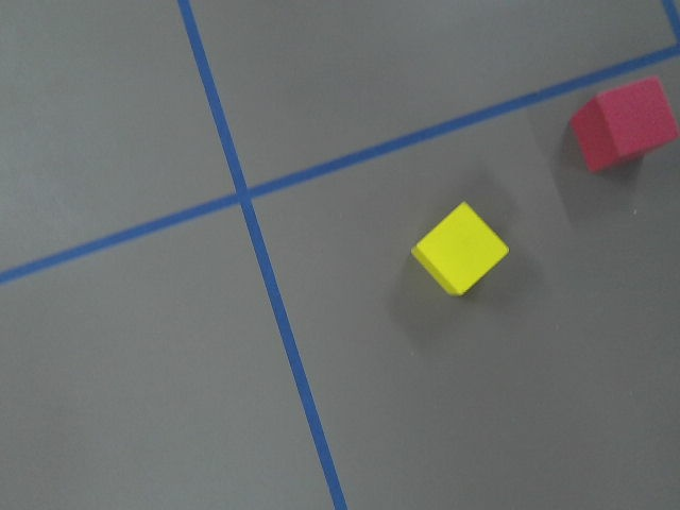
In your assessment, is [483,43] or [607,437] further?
[483,43]

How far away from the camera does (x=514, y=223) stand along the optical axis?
16.51 inches

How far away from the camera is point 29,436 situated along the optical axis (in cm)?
42.4

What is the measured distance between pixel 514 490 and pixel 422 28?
401mm

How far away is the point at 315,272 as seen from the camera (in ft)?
1.39

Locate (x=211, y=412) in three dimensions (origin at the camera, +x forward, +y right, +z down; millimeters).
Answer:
(419, -109, 132)

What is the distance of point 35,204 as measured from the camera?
43.8 centimetres

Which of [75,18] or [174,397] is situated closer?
[174,397]

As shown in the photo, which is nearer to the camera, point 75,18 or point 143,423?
point 143,423

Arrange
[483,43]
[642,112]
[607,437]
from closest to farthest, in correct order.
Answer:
[642,112]
[607,437]
[483,43]

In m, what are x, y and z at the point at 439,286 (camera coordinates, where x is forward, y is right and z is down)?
(0.418, 0.084, 0.025)

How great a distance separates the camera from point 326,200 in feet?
1.40

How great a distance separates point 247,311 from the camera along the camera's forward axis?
0.42 m

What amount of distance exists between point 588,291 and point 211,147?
345 millimetres

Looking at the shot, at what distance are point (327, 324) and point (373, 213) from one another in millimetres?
103

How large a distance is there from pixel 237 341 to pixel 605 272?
1.036 feet

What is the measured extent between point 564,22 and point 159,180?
1.248 ft

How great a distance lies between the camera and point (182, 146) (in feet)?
1.43

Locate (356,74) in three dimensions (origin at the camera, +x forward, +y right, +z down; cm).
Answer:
(43.4, 1.4, -16.0)

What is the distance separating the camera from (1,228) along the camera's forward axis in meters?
0.44

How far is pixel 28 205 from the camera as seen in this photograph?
438 mm

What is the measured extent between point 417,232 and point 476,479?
211 millimetres

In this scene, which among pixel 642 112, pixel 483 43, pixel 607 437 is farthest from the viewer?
pixel 483 43
